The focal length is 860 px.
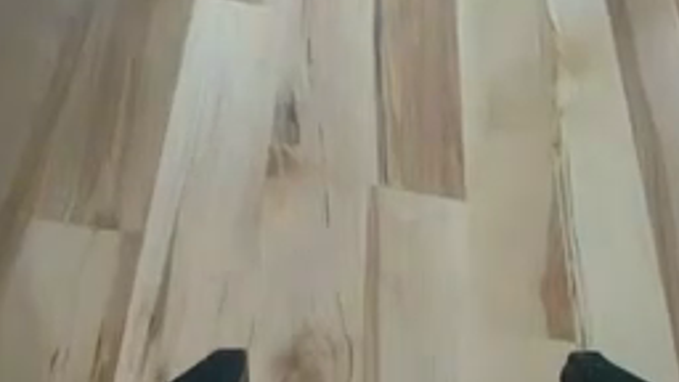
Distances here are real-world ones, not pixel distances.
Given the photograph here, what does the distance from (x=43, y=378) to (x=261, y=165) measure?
0.13m

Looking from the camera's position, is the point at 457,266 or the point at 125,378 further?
the point at 457,266

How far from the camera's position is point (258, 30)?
421mm

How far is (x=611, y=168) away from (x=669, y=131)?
4.8 centimetres

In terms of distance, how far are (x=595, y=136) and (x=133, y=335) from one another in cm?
24.2

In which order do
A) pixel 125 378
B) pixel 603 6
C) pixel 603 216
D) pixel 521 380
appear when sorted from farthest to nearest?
pixel 603 6, pixel 603 216, pixel 521 380, pixel 125 378

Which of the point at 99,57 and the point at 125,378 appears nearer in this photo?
the point at 125,378

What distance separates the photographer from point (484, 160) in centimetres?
39.8

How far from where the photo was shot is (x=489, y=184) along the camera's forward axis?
0.39 meters

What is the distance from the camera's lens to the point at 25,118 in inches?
14.26

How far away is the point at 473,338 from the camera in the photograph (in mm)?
339

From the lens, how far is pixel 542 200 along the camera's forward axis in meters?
0.39

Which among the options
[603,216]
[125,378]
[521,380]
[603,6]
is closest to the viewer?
[125,378]

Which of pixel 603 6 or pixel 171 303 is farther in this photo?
pixel 603 6

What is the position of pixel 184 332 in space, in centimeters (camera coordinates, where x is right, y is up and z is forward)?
(-5.8, -5.3, 31.6)

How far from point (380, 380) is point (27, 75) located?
202 mm

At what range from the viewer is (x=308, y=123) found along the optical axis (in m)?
0.39

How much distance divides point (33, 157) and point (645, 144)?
286 mm

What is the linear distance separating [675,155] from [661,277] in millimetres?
78

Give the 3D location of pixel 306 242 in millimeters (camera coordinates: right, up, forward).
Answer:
(-14, -22, 352)

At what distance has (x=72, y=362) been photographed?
0.988 ft

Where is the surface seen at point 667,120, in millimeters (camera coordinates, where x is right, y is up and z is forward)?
(166, 35, 439)

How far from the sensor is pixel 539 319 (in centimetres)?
35.0
